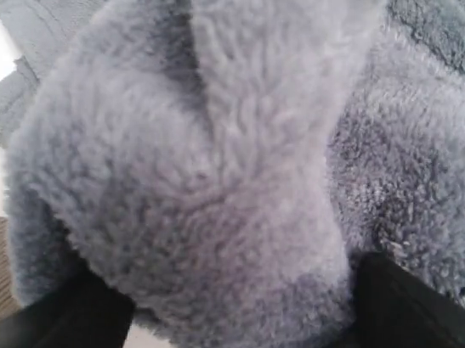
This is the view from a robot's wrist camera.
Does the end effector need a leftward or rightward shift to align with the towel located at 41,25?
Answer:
left
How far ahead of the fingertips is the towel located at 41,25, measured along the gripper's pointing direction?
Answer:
Around 14.5 cm to go.
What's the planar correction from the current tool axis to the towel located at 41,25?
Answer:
Move the gripper 10.7 cm left and 7.5 cm up.
